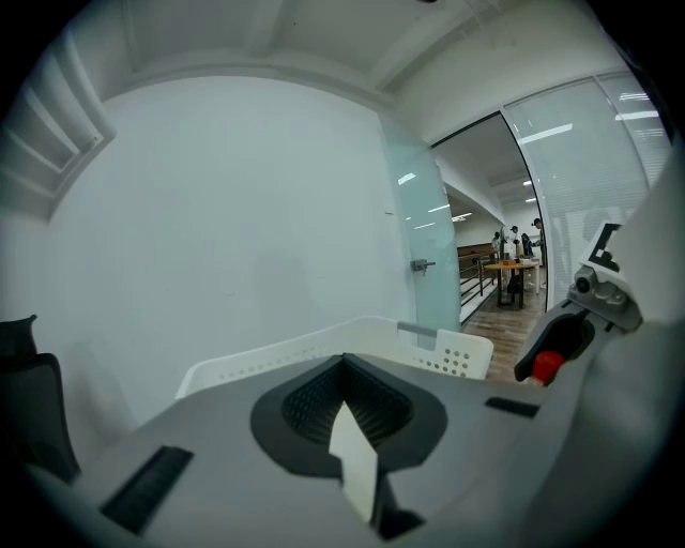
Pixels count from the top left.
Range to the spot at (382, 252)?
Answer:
1077 mm.
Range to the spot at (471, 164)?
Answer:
2264 mm.
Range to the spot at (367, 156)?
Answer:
1045 mm.
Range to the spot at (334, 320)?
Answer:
877 mm.
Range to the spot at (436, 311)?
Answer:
1354 mm.
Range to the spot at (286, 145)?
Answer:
747 mm.
